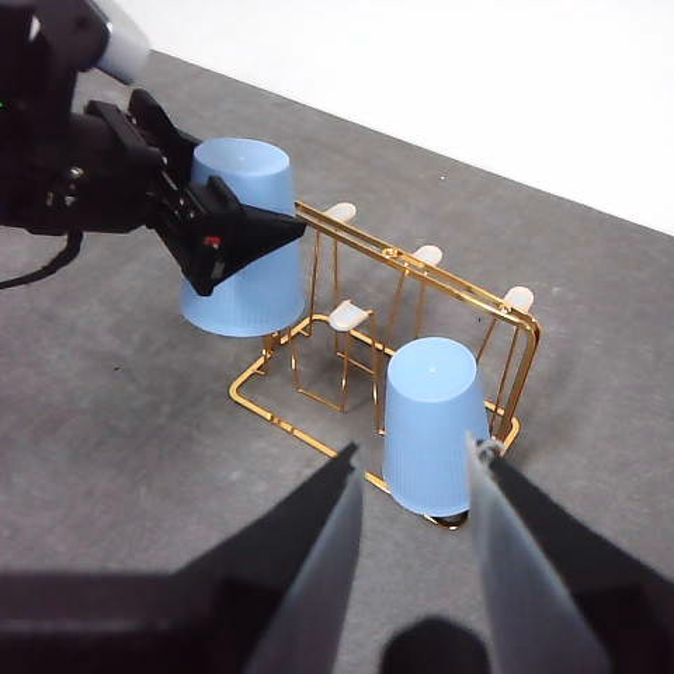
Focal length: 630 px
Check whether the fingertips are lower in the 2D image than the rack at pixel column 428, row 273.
Yes
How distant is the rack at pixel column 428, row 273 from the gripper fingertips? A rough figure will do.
About 30 cm
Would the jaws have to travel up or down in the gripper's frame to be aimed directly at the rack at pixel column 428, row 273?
Down
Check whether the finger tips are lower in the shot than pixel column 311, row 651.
No
